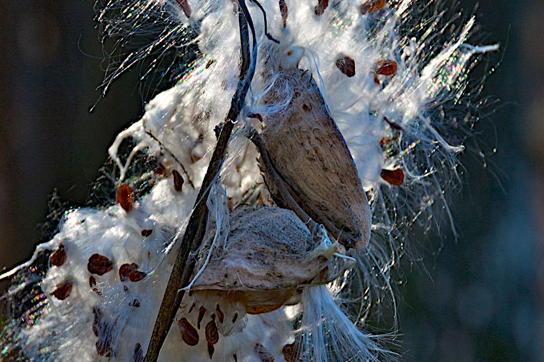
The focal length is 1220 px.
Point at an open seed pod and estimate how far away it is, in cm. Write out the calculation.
Position in the image: (312, 163)
Endpoints: (276, 81), (352, 247)
Size in pixels = sqrt((352 - 276)^2 + (247 - 81)^2) = 183 px
True size: about 8.0 cm
Distance = focal length * true size / size in pixels = 1220 * 8.0 / 183 = 53.3 cm
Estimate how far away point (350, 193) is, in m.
0.541
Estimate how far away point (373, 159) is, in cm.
59.7
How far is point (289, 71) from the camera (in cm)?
55.0
